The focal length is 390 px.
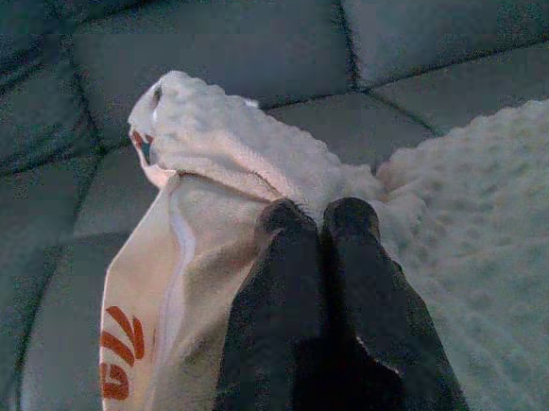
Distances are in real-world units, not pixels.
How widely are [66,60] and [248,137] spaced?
0.735 meters

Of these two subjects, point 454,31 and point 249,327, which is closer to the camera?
point 249,327

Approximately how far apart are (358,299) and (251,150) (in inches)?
3.04

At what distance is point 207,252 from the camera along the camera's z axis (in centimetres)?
11.0

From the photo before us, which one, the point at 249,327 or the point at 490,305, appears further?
the point at 490,305

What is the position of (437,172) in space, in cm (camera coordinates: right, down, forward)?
(6.1, -1.2, 14.0)

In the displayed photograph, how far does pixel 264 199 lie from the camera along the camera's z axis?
0.389 ft

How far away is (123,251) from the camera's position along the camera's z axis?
0.434ft

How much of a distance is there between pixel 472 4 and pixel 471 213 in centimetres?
84.3

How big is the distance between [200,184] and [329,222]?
6.2 centimetres

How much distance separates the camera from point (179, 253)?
119 millimetres

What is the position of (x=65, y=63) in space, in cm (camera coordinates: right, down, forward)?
(-38.9, -26.5, 71.9)

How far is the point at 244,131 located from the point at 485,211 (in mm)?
90

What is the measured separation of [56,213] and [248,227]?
52.0cm

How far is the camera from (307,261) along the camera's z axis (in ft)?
0.234

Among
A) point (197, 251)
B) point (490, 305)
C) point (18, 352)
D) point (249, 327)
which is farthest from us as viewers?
point (18, 352)

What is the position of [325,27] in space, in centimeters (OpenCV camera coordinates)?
(10.3, -35.6, 75.3)

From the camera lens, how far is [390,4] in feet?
2.474

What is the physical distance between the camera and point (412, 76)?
31.23 inches

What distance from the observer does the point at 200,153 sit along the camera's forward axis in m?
0.142

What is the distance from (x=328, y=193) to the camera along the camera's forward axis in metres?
0.113

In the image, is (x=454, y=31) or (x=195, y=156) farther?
(x=454, y=31)

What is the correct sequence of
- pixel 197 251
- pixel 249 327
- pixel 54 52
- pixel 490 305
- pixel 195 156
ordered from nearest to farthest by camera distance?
pixel 249 327 → pixel 490 305 → pixel 197 251 → pixel 195 156 → pixel 54 52
